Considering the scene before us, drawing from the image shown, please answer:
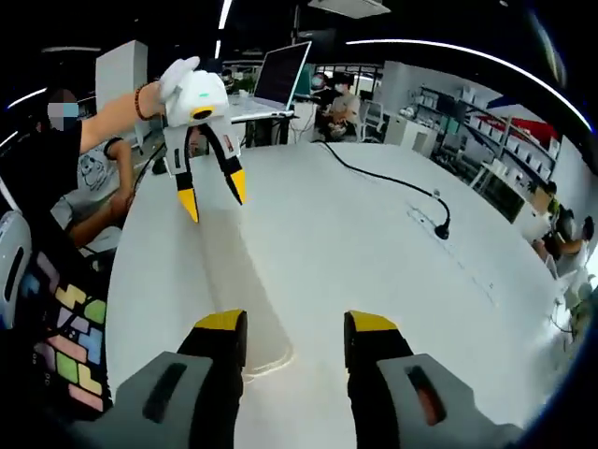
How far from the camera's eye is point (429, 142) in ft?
9.067

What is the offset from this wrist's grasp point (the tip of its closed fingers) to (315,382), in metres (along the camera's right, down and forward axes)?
(0.007, 0.100, 0.021)

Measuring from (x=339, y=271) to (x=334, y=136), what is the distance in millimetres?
2213

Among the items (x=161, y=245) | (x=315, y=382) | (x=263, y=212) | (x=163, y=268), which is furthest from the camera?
(x=263, y=212)

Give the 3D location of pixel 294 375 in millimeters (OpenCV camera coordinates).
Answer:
(-2, 149, 153)

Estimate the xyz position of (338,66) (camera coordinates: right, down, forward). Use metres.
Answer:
(1.246, -4.658, 4.358)

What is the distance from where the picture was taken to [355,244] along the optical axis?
304 millimetres

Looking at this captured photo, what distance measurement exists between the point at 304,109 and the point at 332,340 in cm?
191.8

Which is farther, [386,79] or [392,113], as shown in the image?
[386,79]

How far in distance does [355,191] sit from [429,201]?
227 mm

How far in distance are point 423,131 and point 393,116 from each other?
630mm

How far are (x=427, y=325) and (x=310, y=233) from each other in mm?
227

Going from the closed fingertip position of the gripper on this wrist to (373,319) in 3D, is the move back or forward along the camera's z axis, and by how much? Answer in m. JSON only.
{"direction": "back", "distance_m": 0.035}

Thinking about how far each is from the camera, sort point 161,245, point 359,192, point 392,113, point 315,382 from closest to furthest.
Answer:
point 315,382, point 161,245, point 359,192, point 392,113

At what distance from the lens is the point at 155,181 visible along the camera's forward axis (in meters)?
0.417

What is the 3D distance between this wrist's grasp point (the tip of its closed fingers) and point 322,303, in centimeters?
10.5

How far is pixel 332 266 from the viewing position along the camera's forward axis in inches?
10.55

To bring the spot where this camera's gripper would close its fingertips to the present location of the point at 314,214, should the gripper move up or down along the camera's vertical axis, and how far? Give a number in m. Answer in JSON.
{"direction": "up", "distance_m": 0.073}

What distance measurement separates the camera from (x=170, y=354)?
55mm

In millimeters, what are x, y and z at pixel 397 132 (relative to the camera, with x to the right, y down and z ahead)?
(1601, -1462, 2587)

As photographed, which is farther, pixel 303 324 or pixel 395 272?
pixel 395 272

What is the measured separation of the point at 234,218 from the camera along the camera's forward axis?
32.7 cm

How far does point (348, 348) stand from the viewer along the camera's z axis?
8.5 centimetres

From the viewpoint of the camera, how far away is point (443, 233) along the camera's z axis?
32.2 centimetres

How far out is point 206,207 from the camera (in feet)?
1.134

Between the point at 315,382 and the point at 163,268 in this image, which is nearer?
the point at 315,382

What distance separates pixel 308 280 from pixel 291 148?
0.495 m
